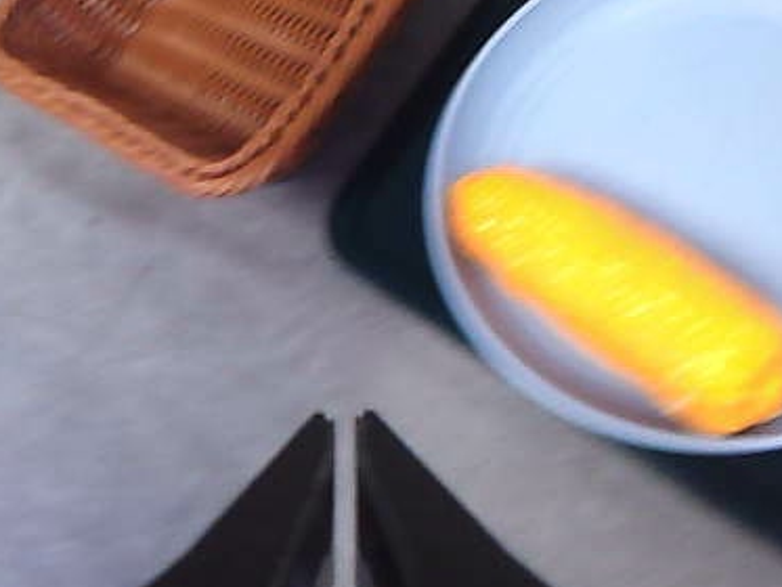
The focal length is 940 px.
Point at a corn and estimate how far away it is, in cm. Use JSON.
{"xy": [623, 298], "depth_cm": 29.9}
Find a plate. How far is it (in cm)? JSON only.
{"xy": [743, 49], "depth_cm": 36.2}
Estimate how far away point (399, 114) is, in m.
0.412
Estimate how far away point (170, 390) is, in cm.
39.8
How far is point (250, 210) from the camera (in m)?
0.423
